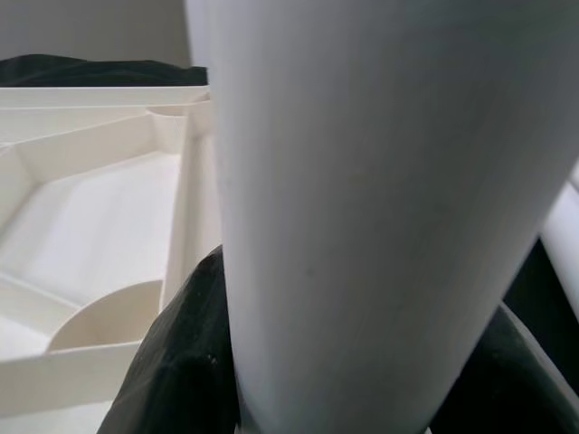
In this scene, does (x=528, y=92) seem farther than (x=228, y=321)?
No

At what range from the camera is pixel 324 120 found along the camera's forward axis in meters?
0.043

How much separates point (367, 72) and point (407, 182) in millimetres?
14

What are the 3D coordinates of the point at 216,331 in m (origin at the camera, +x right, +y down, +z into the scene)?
(-0.012, 0.020, 0.059)

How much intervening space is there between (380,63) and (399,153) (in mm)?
10

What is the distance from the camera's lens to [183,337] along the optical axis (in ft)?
0.188

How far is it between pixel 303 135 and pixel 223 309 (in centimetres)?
3.4

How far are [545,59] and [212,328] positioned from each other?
5.7 cm

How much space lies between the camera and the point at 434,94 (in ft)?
0.132

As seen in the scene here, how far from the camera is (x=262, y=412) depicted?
0.059 metres

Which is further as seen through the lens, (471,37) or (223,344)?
(223,344)

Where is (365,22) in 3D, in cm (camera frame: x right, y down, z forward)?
(0.8, -2.0, 3.8)

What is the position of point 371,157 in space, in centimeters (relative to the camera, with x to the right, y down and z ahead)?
(1.0, -0.6, 4.4)

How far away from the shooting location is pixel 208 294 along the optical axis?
64mm

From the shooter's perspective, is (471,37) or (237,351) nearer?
(471,37)

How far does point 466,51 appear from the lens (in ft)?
0.126

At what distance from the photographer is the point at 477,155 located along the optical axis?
0.143ft

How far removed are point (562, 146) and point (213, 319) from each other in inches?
2.18

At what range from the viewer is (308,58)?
0.041 m

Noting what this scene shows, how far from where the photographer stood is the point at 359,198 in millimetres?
46
